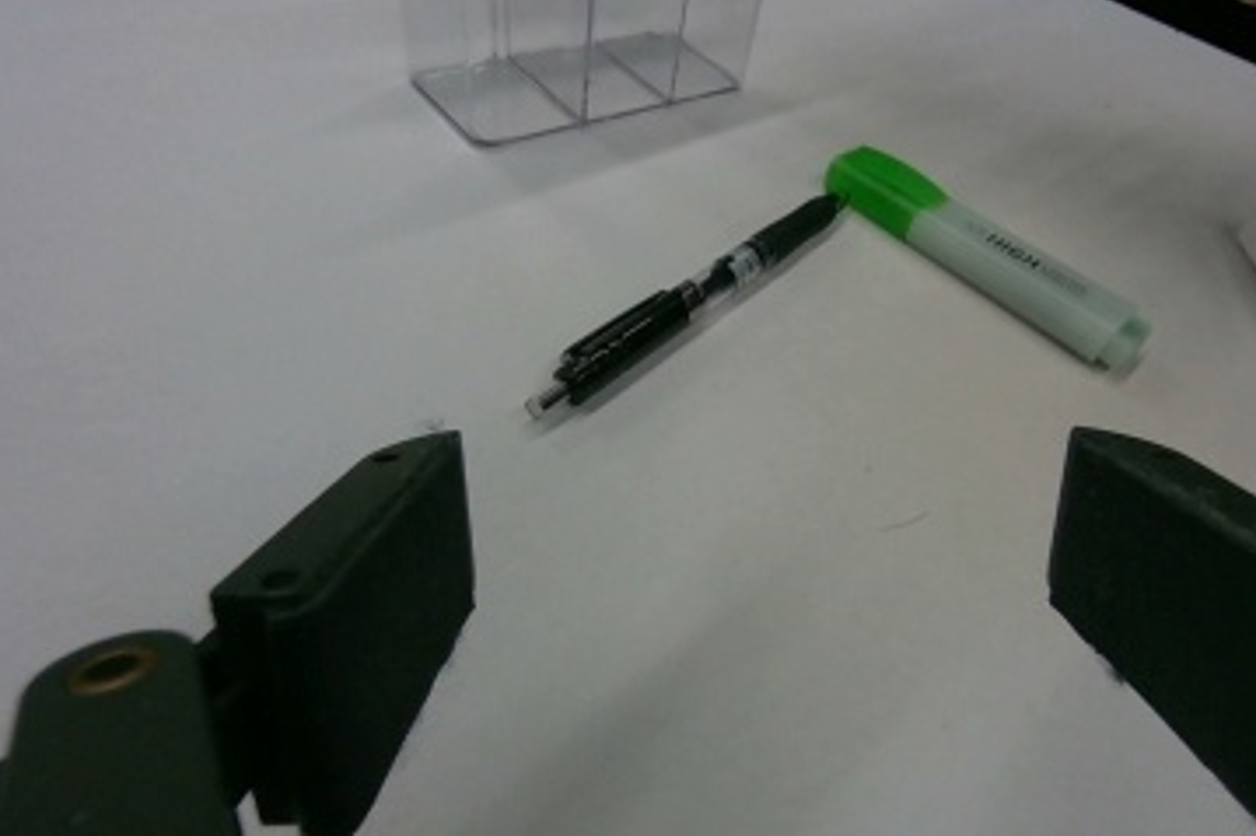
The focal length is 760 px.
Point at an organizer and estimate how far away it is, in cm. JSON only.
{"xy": [537, 64], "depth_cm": 25.6}
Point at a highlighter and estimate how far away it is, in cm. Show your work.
Pixel: (1033, 285)
Opposite edges: (833, 161), (1139, 352)
Span in pixels = sqrt((1139 - 833)^2 + (352 - 161)^2) = 361 px
True span: about 12.2 cm
Distance from the camera = focal length * true span / span in pixels = 760 * 12.2 / 361 = 25.7 cm
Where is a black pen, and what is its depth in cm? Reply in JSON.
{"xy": [628, 337], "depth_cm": 20.3}
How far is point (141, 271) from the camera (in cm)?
20.2
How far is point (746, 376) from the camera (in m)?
0.215
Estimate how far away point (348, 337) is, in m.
0.199
